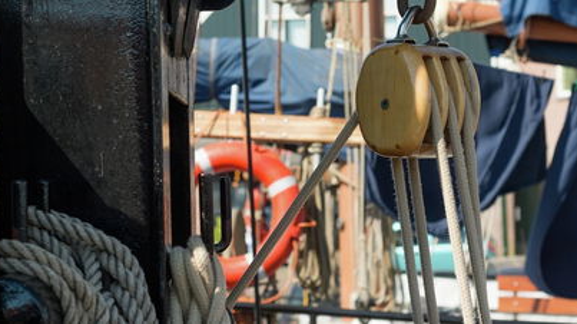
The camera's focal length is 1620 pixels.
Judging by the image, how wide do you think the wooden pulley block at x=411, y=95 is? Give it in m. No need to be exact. 0.2
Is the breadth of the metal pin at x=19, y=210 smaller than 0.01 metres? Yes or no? No.
